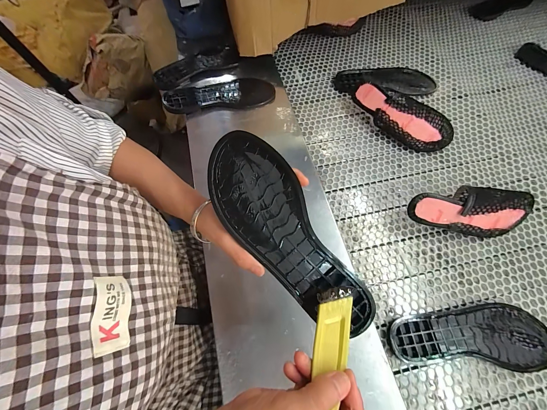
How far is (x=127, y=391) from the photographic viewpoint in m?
0.20

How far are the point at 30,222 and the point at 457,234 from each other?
1.996 ft

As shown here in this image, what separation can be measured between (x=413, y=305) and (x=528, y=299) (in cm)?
19.6

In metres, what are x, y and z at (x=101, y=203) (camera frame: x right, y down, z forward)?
(-0.166, -0.001, 0.237)

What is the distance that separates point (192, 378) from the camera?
0.40m

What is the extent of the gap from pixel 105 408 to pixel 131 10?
96.98 inches

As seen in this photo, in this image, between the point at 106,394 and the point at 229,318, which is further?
the point at 229,318

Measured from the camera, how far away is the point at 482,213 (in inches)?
16.71

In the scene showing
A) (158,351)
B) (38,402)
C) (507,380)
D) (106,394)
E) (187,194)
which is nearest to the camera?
(38,402)

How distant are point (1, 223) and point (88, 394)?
0.443 feet

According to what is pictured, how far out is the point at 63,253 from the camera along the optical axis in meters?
0.19

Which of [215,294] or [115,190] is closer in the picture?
[115,190]

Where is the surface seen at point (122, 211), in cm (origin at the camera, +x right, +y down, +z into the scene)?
(-15.7, 0.6, 25.4)

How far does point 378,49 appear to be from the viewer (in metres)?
0.72

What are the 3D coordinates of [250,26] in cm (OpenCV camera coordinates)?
(-5.1, -39.5, 54.2)

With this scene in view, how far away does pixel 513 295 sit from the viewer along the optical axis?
1.390 feet

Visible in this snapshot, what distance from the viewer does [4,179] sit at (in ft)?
0.56

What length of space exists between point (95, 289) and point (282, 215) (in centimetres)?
18.2

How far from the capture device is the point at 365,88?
56.3 centimetres

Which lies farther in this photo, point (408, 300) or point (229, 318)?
point (408, 300)

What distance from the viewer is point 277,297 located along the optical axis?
1.323 feet

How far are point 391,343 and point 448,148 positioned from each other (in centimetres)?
44.0

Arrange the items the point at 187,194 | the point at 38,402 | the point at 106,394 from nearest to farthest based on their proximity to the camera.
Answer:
1. the point at 38,402
2. the point at 106,394
3. the point at 187,194
